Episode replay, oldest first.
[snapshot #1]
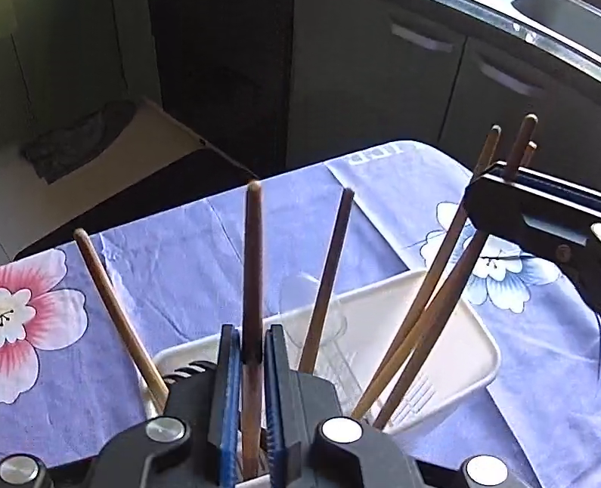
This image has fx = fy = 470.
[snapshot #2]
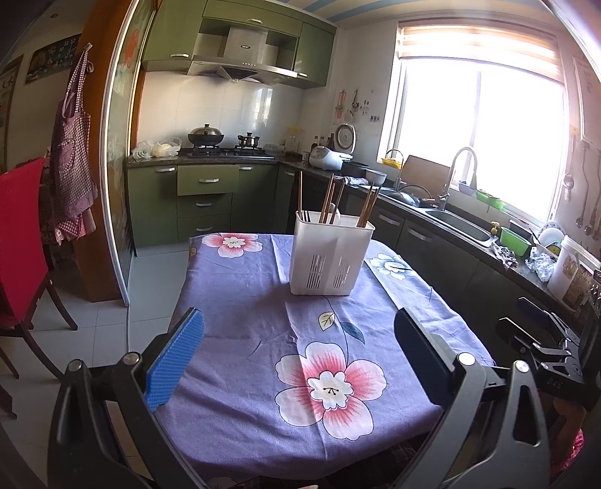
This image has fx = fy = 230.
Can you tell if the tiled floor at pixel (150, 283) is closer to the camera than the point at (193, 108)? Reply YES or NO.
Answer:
YES
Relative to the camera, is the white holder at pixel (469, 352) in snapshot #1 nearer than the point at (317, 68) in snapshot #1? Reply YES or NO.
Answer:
YES
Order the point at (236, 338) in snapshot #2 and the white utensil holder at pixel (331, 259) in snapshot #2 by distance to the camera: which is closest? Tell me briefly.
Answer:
The point at (236, 338) in snapshot #2 is closer to the camera.
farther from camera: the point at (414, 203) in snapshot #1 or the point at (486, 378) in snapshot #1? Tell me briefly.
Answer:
The point at (414, 203) in snapshot #1 is deeper.
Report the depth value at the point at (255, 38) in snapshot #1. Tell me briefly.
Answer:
107.5 centimeters, roughly.
